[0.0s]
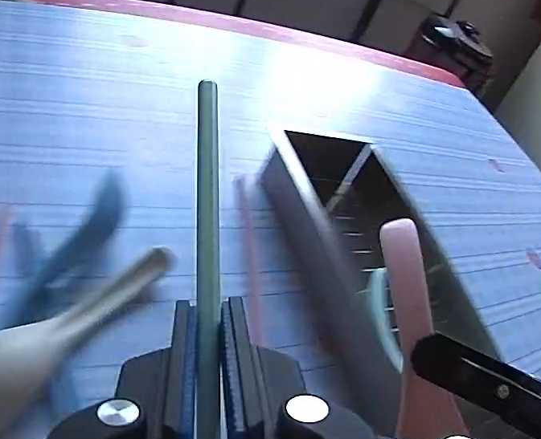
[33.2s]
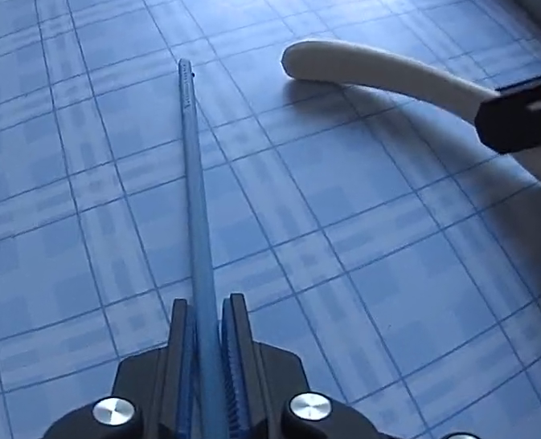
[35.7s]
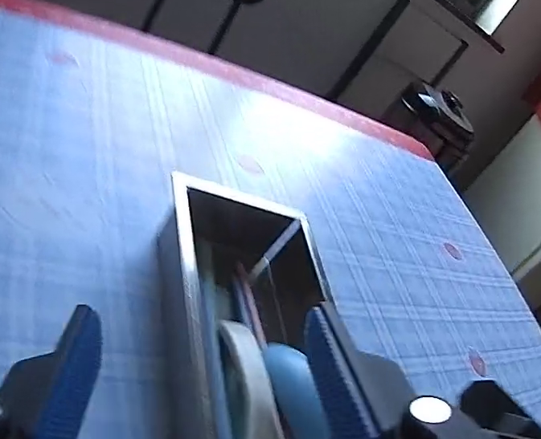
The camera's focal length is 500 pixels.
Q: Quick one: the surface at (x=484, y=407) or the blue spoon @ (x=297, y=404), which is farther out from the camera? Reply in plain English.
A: Of the two, the blue spoon @ (x=297, y=404) and the surface at (x=484, y=407), the farther is the blue spoon @ (x=297, y=404).
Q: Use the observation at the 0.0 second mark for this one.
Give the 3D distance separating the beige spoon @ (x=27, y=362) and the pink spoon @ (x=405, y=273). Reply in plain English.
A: The distance of the beige spoon @ (x=27, y=362) from the pink spoon @ (x=405, y=273) is about 0.159m.
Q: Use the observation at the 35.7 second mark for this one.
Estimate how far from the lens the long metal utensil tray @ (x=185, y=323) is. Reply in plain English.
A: In camera coordinates, the long metal utensil tray @ (x=185, y=323) has a depth of 0.231m.
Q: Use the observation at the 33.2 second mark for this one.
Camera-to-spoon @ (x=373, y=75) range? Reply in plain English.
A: The distance from the camera to the spoon @ (x=373, y=75) is 0.167m.
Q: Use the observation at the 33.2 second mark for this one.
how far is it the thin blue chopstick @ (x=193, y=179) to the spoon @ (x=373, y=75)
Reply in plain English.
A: Between the thin blue chopstick @ (x=193, y=179) and the spoon @ (x=373, y=75), the distance is 0.073m.
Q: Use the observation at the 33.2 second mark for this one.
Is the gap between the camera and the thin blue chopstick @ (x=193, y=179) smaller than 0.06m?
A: no
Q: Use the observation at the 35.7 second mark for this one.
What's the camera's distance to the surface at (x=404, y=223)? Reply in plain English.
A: Measured from the camera, the surface at (x=404, y=223) is 0.505m away.
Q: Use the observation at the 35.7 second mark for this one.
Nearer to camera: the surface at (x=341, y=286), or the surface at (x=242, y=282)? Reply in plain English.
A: Weighing the surface at (x=341, y=286) against the surface at (x=242, y=282) for camera distance, the nearer is the surface at (x=242, y=282).
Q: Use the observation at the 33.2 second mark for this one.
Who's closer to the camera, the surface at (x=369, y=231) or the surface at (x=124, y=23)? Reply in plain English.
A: Of the two, the surface at (x=369, y=231) and the surface at (x=124, y=23), the one nearest the camera is the surface at (x=369, y=231).
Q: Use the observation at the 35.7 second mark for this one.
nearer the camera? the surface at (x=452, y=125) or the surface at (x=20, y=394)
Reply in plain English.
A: Between the surface at (x=452, y=125) and the surface at (x=20, y=394), the one closer to the camera is the surface at (x=20, y=394).
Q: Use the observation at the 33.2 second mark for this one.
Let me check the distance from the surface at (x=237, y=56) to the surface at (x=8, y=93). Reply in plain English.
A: In the real scene, the surface at (x=237, y=56) and the surface at (x=8, y=93) are separated by 0.095m, point to point.
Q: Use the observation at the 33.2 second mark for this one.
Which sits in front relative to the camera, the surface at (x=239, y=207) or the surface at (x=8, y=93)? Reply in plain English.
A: Measured from the camera, the closer of the surface at (x=239, y=207) and the surface at (x=8, y=93) is the surface at (x=239, y=207).
